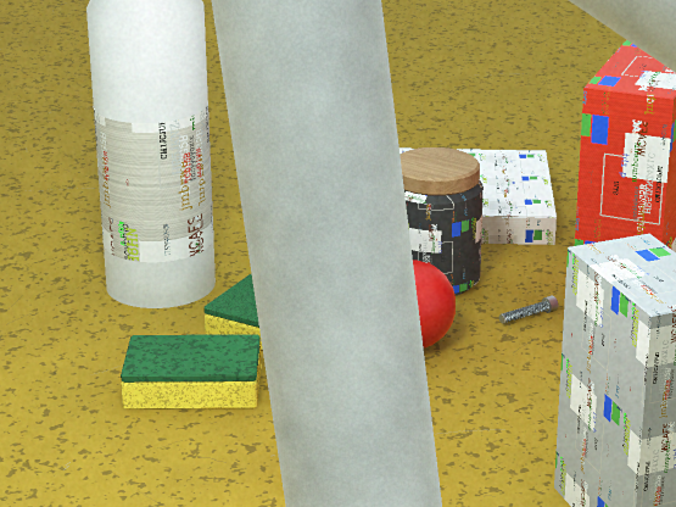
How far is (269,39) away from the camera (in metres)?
0.581

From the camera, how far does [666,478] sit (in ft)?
3.044

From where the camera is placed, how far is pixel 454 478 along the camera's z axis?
3.423 ft

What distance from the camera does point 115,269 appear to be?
127.1 cm

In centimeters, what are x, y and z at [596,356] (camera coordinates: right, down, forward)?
(15.3, 6.1, 94.6)

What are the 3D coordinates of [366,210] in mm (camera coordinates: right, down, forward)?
(10, -16, 600)

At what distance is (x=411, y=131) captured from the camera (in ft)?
5.355

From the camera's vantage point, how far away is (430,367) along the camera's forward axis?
1.179 m

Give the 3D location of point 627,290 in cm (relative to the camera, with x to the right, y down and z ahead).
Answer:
(16.4, 2.1, 90.4)

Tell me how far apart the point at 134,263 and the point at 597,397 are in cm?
44.4

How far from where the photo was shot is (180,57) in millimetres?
1195

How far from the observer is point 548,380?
115.9cm

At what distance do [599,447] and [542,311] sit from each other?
0.302 meters

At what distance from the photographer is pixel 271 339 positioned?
0.625m
